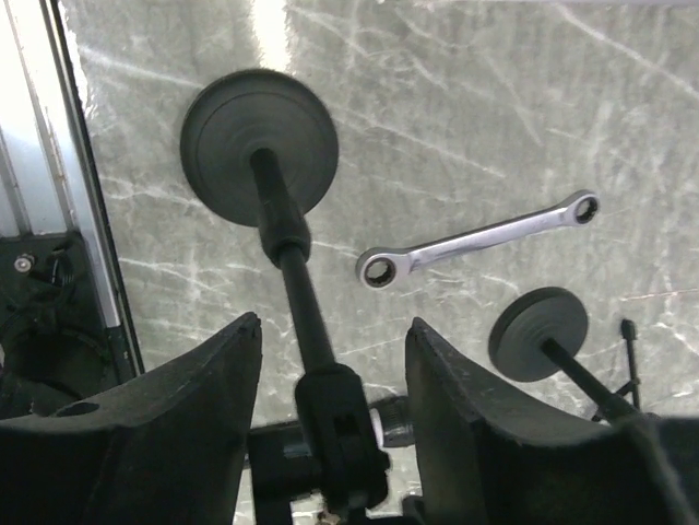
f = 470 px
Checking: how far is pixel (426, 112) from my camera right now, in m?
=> 0.36
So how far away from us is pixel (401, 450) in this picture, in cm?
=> 52
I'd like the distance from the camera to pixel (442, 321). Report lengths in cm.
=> 45
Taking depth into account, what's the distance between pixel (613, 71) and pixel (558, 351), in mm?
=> 254
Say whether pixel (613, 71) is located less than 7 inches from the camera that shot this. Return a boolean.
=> false
